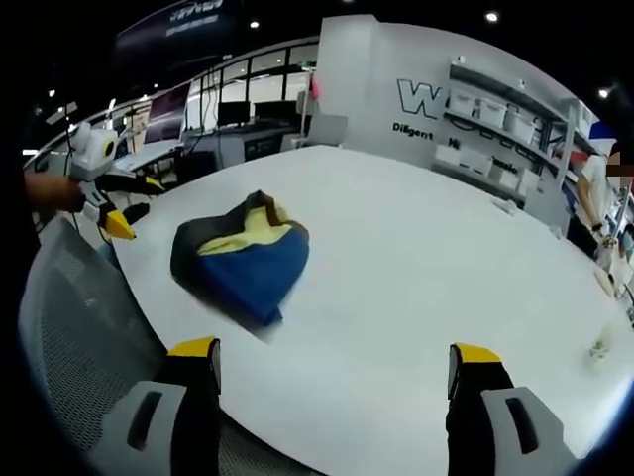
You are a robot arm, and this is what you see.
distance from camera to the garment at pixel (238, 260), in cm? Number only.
23.1
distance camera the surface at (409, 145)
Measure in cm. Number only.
230.8
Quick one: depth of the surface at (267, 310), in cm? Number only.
20.3
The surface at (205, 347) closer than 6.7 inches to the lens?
Yes.
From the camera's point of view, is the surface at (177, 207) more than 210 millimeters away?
Yes.
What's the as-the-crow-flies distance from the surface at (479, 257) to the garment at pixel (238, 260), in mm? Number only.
442
